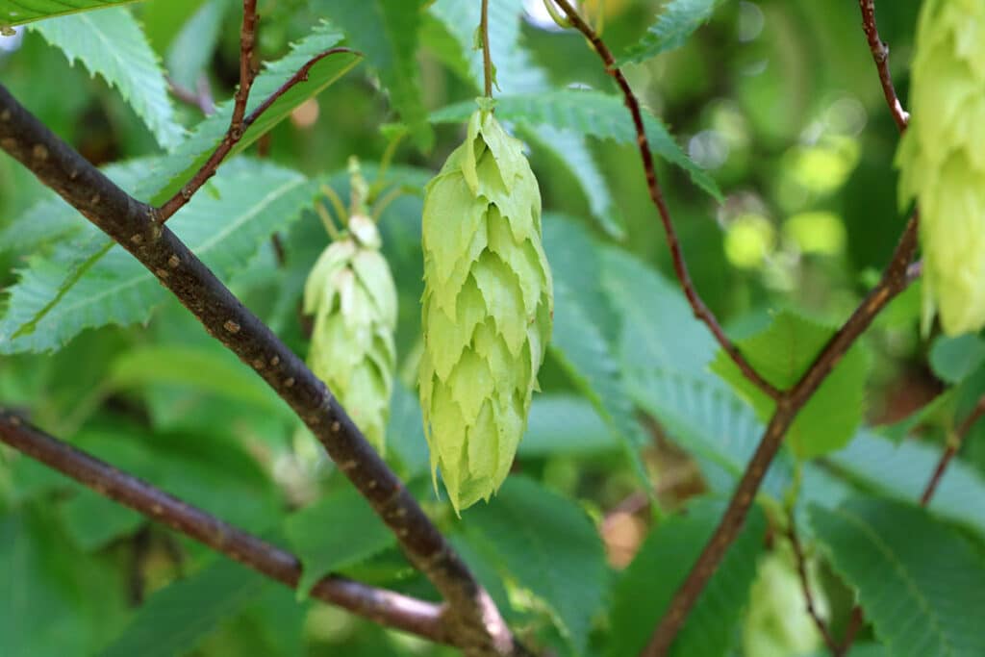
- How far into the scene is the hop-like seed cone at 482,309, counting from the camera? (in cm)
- Approx. 23.3 cm.
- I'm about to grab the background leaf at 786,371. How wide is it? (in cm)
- Approx. 3.0 cm.
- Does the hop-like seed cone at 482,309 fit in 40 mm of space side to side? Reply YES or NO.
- YES.
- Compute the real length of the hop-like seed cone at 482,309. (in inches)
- Approx. 2.3 in.
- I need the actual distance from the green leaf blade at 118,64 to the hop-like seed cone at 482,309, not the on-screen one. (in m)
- Approx. 0.111 m.
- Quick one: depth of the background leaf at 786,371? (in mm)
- Approx. 308 mm.
